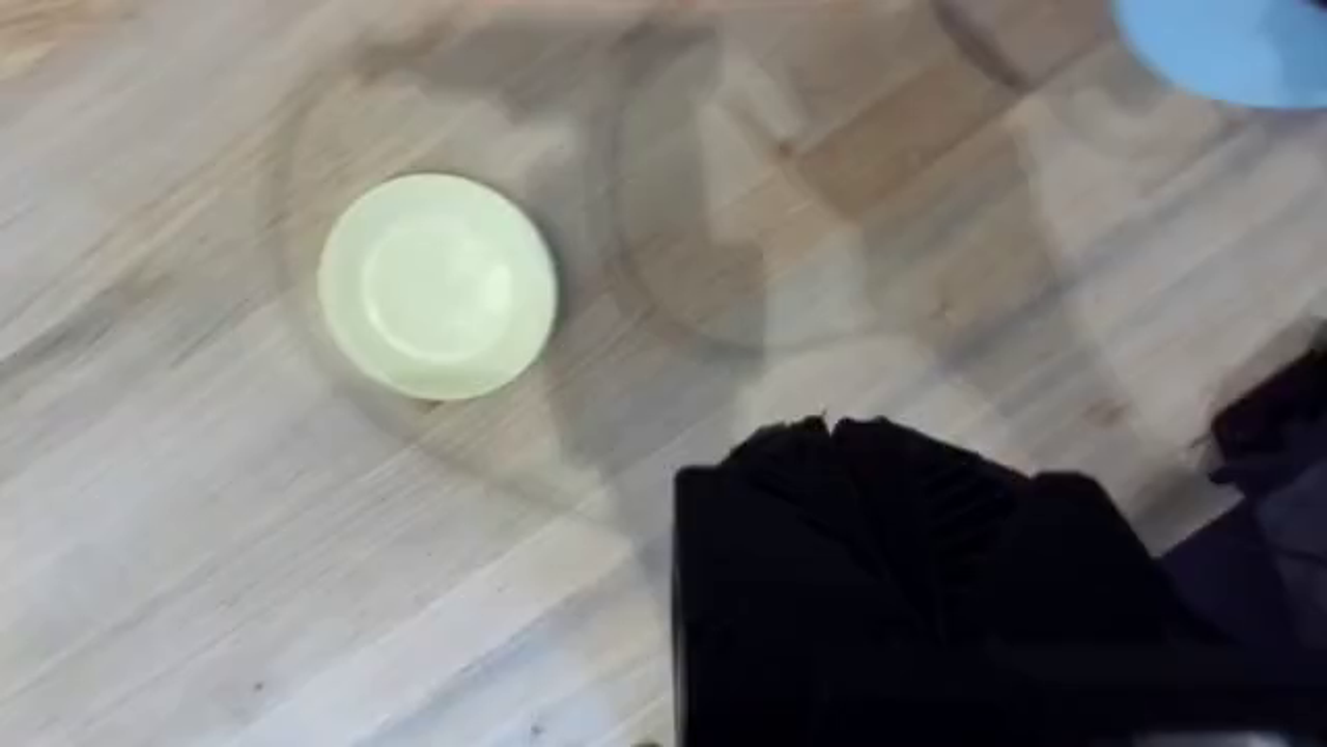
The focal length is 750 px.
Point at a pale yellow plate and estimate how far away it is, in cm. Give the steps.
Location: (436, 270)
Edge pixels: (354, 203), (521, 371)
Size in pixels = sqrt((521 - 354)**2 + (371 - 203)**2) = 237 px
Real size ~ 11.5 cm
Distance = focal length * real size / size in pixels = 750 * 11.5 / 237 = 36.4 cm
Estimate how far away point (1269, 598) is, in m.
0.509
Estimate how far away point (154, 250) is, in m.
0.364
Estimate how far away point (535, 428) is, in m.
0.417
